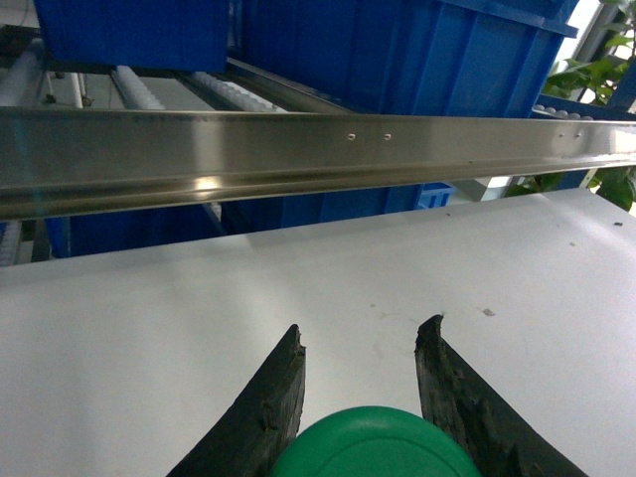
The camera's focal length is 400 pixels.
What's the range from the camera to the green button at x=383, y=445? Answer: 2.6 in
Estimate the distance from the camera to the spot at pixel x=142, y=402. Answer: 12.8 in
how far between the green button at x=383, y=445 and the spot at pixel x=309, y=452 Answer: 0.5 in
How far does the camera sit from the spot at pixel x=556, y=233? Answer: 28.7 in
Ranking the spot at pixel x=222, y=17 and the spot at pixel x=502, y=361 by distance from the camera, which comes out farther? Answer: The spot at pixel x=222, y=17
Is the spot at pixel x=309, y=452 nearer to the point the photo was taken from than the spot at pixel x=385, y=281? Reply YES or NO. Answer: YES
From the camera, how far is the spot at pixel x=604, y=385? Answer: 17.2 in
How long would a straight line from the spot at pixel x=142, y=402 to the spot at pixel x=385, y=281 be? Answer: 12.1 in
